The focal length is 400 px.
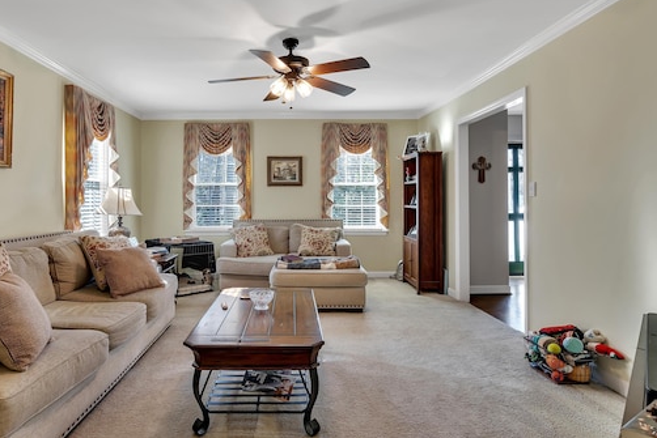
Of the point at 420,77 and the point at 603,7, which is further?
the point at 420,77

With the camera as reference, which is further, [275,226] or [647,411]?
[275,226]

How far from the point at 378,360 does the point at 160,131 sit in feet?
15.8

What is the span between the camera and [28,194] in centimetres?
330

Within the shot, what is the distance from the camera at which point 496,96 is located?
419 centimetres

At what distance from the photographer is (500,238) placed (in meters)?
5.69

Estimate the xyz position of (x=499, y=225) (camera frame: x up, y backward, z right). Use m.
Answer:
(-0.07, -5.70, 2.28)

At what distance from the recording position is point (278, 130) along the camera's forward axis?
20.5ft

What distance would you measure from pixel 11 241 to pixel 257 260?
2.68 m

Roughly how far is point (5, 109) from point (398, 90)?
4.08 meters

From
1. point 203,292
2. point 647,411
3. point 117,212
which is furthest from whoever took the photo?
point 203,292

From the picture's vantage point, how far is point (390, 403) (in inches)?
103

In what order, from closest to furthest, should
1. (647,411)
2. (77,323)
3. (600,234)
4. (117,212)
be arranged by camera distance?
(647,411) → (77,323) → (600,234) → (117,212)

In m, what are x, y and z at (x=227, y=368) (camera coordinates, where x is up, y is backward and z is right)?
(-0.79, -2.14, -0.54)

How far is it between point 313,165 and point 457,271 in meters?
2.61

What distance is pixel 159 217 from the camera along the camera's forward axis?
611cm

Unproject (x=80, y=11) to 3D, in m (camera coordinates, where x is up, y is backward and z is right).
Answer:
(1.46, -2.61, -1.74)

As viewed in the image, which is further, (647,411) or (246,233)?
(246,233)

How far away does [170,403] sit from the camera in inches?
98.6

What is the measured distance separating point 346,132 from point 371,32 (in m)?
3.19

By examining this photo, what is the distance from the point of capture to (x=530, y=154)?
3649 millimetres

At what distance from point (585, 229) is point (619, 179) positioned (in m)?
0.45

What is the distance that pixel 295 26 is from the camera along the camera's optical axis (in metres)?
2.98
